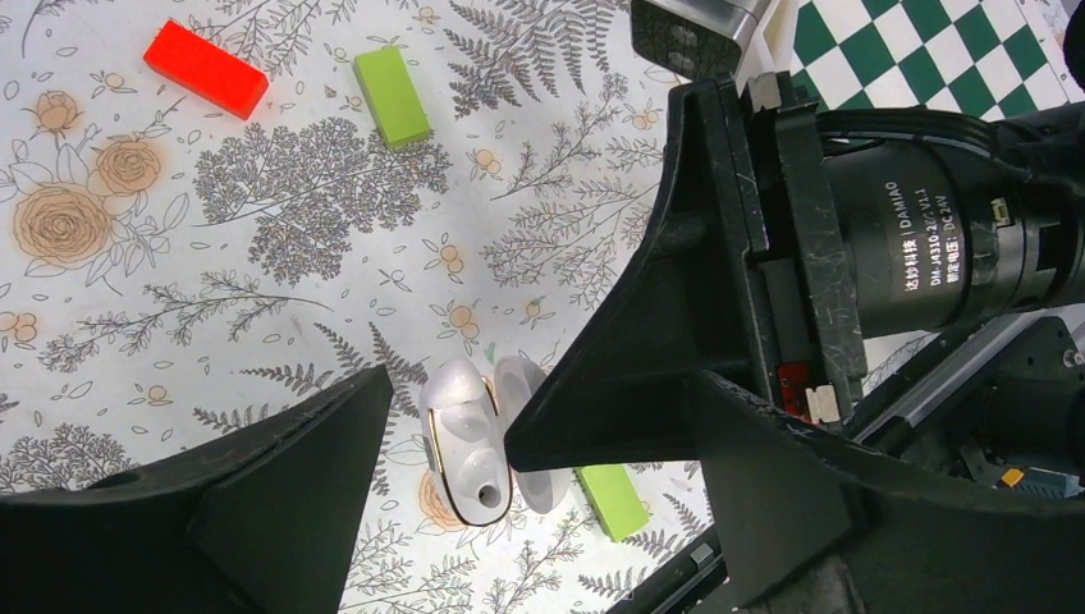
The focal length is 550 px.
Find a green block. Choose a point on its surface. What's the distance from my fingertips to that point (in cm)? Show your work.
Where the fingertips would meet: pixel (537, 382), depth ≈ 14.9 cm
Green block: pixel (392, 95), depth ≈ 30.0 cm
Forward = object depth - fingertip depth = 30.0 - 14.9 = 15.1 cm
Right of the fingertips ≈ -8.2 cm
Down from the fingertips ≈ -13.8 cm
Distance = sqrt(forward^2 + right^2 + down^2) = sqrt(15.1^2 + (-8.2)^2 + (-13.8)^2) = 22.0 cm
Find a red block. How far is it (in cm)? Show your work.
Position in the image: (205, 68)
Edge pixels: (193, 92), (219, 47)
Size in the image = sqrt((219 - 193)^2 + (92 - 47)^2) = 52 px
Real size ≈ 2.7 cm
Distance = focal length * real size / size in the image = 550 * 2.7 / 52 = 28.6 cm
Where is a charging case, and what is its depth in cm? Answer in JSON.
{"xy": [463, 443], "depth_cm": 18.0}
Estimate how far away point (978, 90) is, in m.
0.43
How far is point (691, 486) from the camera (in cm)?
34.9
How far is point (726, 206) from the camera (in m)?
0.14
